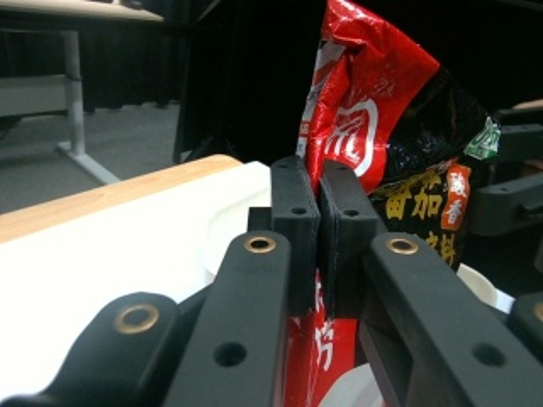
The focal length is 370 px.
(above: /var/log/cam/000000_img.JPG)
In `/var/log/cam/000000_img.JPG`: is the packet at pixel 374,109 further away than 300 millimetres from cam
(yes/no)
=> no
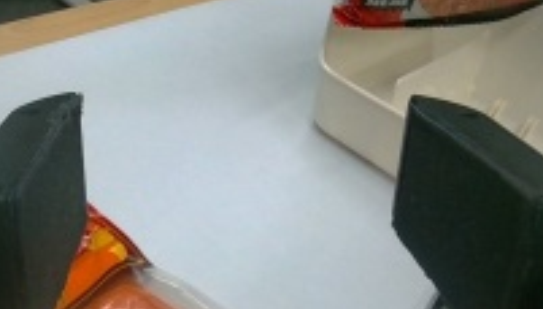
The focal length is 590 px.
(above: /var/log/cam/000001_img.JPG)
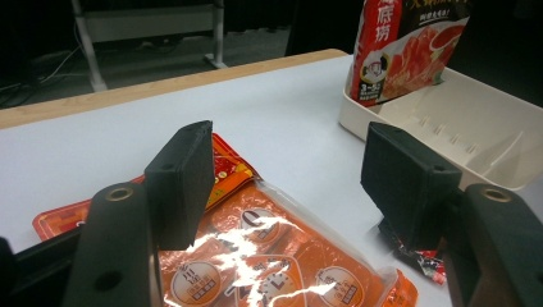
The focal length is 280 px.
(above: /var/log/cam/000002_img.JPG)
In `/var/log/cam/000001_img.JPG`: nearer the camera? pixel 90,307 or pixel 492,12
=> pixel 90,307
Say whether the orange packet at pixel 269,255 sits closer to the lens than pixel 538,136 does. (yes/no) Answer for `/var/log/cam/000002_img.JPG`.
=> yes
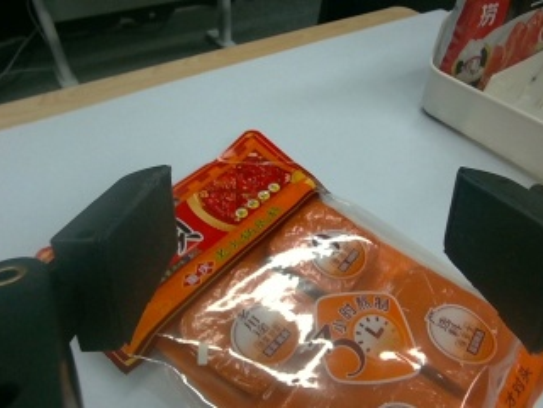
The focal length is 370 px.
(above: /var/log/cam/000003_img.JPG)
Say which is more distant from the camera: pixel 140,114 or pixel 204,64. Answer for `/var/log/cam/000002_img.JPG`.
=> pixel 204,64
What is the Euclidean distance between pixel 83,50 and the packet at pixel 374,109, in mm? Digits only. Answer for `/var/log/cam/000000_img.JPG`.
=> 2318
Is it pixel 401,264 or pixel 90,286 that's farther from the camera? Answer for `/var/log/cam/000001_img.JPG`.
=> pixel 401,264
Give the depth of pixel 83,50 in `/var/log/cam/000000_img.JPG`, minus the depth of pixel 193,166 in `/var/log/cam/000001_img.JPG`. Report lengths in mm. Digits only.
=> 1671
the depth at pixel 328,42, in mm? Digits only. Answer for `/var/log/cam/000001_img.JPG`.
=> 377
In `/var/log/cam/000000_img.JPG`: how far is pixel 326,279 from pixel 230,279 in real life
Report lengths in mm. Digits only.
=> 31
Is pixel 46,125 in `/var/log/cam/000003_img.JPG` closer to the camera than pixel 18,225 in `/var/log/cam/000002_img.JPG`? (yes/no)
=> no
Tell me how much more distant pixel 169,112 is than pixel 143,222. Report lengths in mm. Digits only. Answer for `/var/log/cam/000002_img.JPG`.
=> 316
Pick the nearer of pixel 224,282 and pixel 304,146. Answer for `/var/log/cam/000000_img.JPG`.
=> pixel 224,282
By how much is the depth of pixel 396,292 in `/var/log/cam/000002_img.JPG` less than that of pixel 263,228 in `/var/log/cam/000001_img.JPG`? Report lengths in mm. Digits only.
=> 107
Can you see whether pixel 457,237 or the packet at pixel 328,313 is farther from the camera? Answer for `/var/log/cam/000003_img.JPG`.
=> packet at pixel 328,313
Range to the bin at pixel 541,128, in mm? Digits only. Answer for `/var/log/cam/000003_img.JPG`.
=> 281
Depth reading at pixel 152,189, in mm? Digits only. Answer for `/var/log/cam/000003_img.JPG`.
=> 88
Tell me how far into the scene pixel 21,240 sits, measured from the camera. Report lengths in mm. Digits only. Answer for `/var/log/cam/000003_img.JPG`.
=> 243
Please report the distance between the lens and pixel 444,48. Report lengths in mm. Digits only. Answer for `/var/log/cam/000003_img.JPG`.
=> 329
